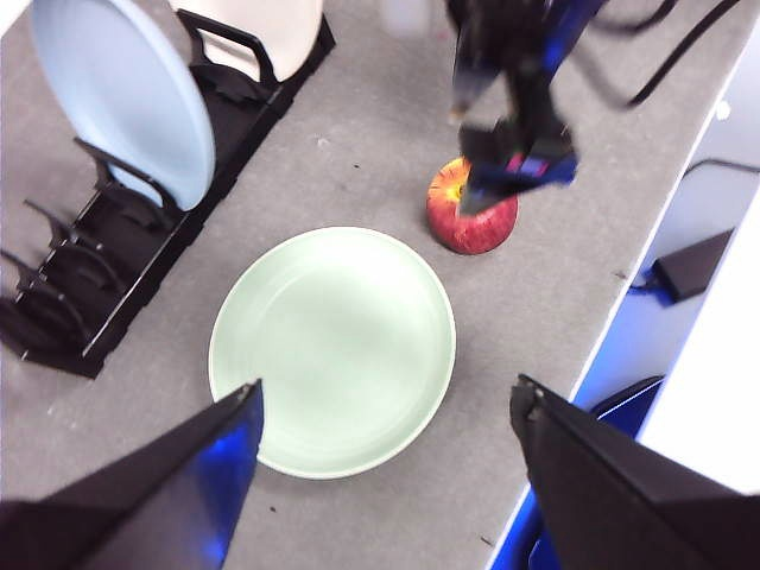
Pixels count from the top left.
- What is the position of the apple relative to the gripper's fingertip point, as x, y, z in centimetres with camera axes x right, y down, z forward?
= [5.9, -6.5, 26.5]
